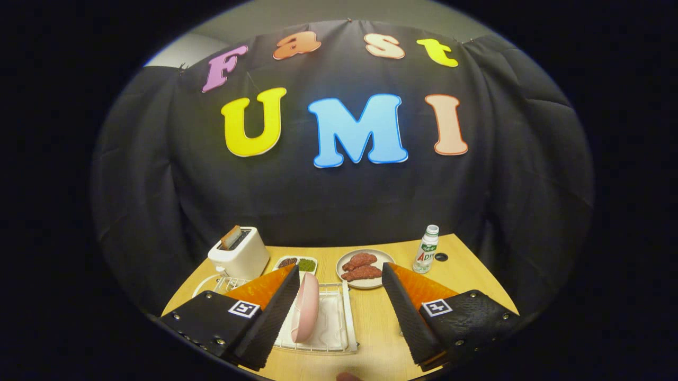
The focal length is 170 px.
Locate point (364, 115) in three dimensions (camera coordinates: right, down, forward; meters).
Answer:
(0.073, -0.336, 0.555)

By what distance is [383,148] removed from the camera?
592 millimetres

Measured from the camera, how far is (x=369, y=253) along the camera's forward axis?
608mm

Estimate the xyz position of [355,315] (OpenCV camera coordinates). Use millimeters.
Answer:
(32, 359, 354)

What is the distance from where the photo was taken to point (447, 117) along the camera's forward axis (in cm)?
53.5

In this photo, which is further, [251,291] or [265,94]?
[265,94]

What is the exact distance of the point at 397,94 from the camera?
521 millimetres

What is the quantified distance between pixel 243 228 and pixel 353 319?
20.24 inches

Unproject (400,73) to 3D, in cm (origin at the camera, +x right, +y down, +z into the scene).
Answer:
(22.7, -56.4, 48.7)

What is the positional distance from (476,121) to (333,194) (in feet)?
2.44

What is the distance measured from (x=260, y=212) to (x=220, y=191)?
237 millimetres

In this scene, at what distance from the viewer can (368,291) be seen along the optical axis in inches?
17.44

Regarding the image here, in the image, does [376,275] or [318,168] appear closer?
[376,275]

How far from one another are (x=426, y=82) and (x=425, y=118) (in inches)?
7.89

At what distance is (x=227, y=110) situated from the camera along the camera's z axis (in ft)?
1.73

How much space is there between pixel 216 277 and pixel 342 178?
0.68 m

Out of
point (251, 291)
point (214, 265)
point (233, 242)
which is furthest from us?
point (233, 242)

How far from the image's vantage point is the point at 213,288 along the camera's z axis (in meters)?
0.41

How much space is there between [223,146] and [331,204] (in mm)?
552

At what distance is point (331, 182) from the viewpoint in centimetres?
63.7

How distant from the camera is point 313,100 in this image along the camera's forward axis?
54.0 cm

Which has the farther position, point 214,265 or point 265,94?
point 265,94

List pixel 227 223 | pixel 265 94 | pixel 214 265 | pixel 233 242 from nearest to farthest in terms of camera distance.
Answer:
pixel 214 265 → pixel 233 242 → pixel 265 94 → pixel 227 223
